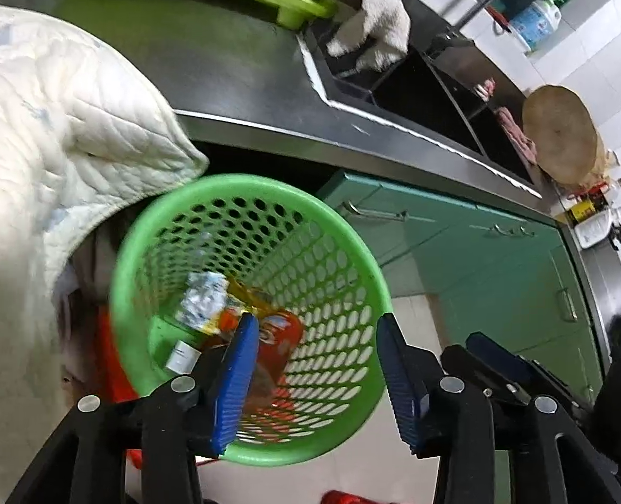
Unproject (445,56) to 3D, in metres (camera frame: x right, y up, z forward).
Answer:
(0.387, 0.559, 0.761)

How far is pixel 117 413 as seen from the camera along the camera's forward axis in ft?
0.231

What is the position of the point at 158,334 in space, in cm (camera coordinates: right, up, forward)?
(-20.8, -11.4, 40.3)

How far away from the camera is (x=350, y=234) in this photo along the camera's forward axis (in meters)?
0.362

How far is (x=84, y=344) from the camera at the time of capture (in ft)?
1.973

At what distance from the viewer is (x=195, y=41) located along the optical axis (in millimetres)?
280

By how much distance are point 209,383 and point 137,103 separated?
22.5cm

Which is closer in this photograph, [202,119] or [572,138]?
[202,119]

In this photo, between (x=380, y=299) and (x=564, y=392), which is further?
(x=380, y=299)

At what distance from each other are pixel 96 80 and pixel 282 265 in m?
0.313

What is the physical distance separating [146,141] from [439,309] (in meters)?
1.440

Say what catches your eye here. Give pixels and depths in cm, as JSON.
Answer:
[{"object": "red printed cup", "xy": [286, 334], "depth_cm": 40.3}, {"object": "green perforated trash basket", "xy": [371, 268], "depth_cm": 35.8}]

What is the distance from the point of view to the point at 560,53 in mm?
799

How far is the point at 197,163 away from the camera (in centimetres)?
31.1

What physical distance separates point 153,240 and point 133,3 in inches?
11.29

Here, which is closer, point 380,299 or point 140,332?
point 140,332

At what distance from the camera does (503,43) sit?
76.9 centimetres

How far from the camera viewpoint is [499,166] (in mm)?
614
